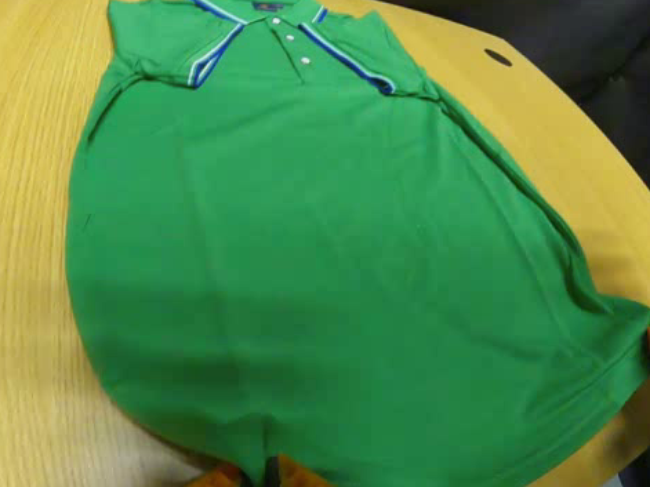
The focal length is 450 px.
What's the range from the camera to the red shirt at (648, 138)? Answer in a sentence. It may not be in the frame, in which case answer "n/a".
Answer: n/a
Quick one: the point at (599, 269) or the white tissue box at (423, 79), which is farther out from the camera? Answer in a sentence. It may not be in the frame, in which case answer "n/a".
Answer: n/a
